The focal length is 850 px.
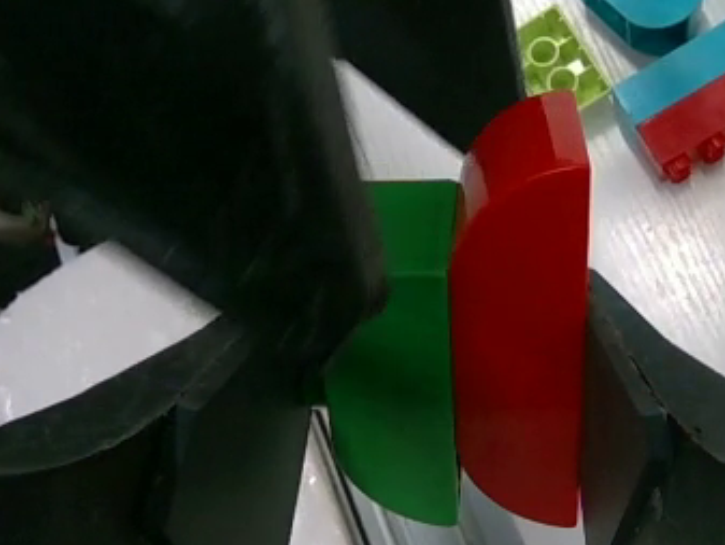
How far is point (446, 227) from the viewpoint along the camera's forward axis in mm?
128

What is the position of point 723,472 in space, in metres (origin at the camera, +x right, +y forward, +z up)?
(0.027, 0.062, -0.015)

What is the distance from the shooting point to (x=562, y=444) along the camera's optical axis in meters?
0.128

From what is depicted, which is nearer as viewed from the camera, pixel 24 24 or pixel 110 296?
pixel 24 24

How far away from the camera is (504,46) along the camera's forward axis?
0.488 feet

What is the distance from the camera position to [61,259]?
0.443m

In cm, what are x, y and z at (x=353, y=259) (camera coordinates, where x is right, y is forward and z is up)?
(-0.1, 8.4, 0.1)

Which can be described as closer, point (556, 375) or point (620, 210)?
point (556, 375)

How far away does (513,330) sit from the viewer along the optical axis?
11.8 cm

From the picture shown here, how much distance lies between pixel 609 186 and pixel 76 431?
0.992 ft

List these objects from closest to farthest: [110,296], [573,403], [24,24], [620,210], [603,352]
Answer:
[24,24] → [603,352] → [573,403] → [620,210] → [110,296]

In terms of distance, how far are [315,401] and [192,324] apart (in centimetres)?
27.7

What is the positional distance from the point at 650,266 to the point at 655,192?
0.102 feet

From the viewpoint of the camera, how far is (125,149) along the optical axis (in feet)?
0.275

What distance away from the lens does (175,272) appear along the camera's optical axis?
0.286 feet

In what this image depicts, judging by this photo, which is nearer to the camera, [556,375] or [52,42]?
[52,42]

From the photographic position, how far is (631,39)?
34.5 centimetres

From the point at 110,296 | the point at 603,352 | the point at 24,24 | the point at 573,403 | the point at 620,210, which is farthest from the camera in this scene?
the point at 110,296

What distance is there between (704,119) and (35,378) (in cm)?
33.3

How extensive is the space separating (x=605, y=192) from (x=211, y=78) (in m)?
0.297

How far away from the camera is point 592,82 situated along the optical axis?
34.5 centimetres

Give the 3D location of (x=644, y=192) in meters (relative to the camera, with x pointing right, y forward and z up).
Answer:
(0.119, 0.344, 0.033)

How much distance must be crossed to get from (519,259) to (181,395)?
4.6 centimetres
